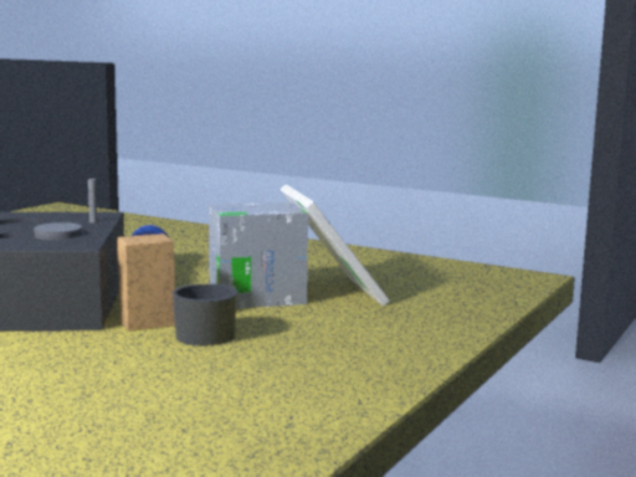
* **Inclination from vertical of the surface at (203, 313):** 3 degrees
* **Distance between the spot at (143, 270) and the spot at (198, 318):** 66 mm
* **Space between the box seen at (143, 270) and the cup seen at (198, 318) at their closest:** 12 mm
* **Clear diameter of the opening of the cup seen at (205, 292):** 45 mm
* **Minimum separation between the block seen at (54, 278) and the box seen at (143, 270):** 12 mm
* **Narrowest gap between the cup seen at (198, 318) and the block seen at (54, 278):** 58 mm
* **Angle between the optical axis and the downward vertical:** 78 degrees
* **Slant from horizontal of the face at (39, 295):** 90 degrees
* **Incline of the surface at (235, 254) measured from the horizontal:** 90 degrees
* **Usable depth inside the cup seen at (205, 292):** 34 mm
